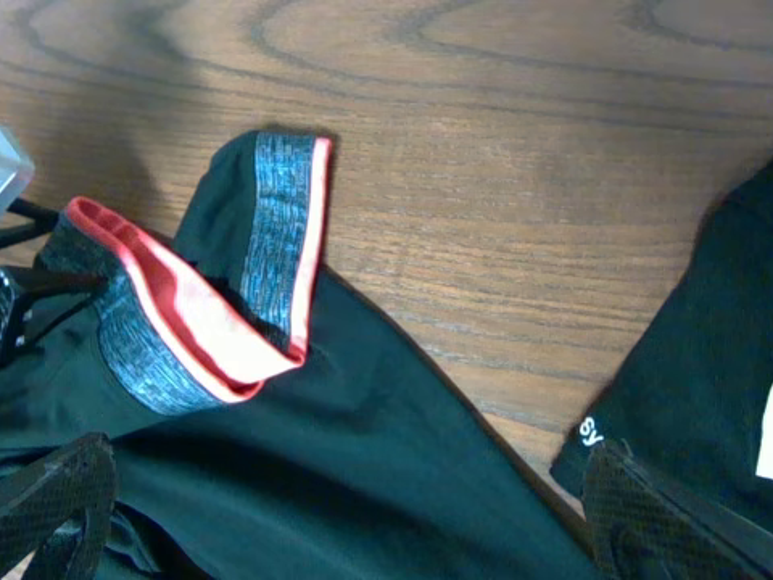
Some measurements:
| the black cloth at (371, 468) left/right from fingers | right 0.012 metres |
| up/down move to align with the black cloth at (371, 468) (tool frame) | down 0.152 metres |
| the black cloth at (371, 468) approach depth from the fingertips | 0.164 metres |
